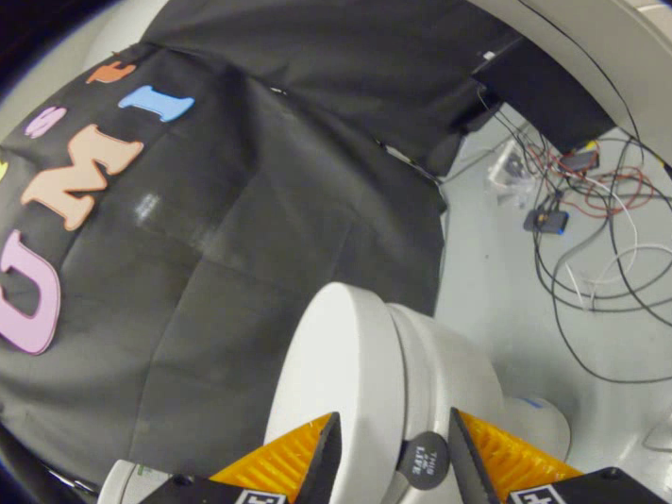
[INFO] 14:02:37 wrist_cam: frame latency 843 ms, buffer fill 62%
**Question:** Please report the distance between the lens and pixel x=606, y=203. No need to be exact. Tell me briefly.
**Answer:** The distance from the camera to pixel x=606, y=203 is 42 cm.

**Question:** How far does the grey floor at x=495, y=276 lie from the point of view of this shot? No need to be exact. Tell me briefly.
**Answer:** Measured from the camera, the grey floor at x=495, y=276 is 66 cm away.

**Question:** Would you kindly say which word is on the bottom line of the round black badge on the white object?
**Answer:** LIFE

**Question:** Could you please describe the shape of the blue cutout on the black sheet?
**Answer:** It is shaped like a capital letter I.

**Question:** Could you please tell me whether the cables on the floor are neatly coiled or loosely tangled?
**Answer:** Loosely tangled

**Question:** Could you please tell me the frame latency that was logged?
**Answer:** 843 ms

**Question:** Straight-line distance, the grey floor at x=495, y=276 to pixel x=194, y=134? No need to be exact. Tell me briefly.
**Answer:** From the grey floor at x=495, y=276 to pixel x=194, y=134 it is 101 cm.

